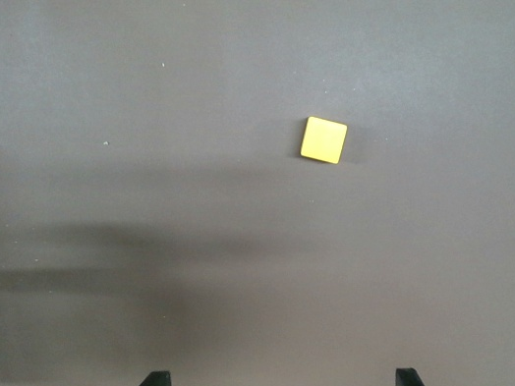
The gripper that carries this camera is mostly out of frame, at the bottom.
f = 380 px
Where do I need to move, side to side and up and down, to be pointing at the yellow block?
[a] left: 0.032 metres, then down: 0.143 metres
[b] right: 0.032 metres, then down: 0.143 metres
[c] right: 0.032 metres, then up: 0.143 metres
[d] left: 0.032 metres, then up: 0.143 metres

c

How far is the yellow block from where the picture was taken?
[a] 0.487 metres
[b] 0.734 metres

a

